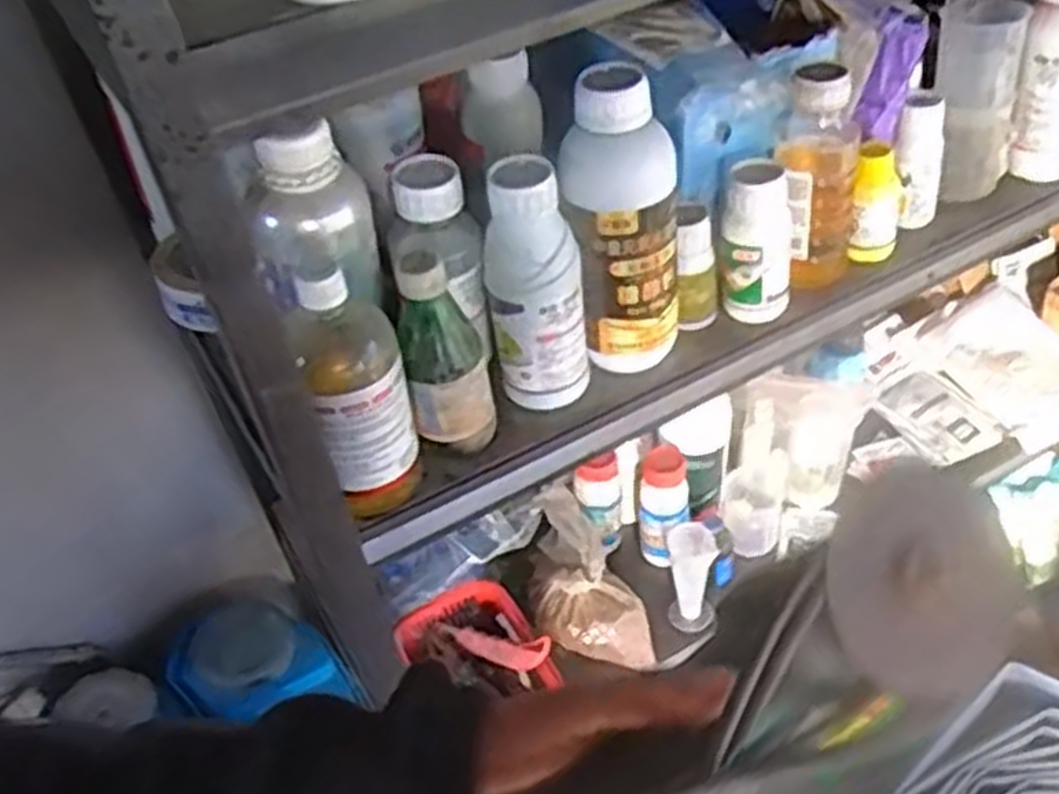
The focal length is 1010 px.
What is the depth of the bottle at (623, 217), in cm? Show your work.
Endpoints: (617, 61), (616, 373)
True size ≈ 23.6 cm
Apparent size = √((617 - 616)² + (373 - 61)²) = 312 px
Distance from the camera = focal length · true size / apparent size = 1010 · 23.6 / 312 = 76.4 cm
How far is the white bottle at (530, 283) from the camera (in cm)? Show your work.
Endpoints: (524, 153), (544, 411)
True size ≈ 19.6 cm
Apparent size = √((544 - 524)² + (411 - 153)²) = 259 px
Distance from the camera = focal length · true size / apparent size = 1010 · 19.6 / 259 = 76.4 cm
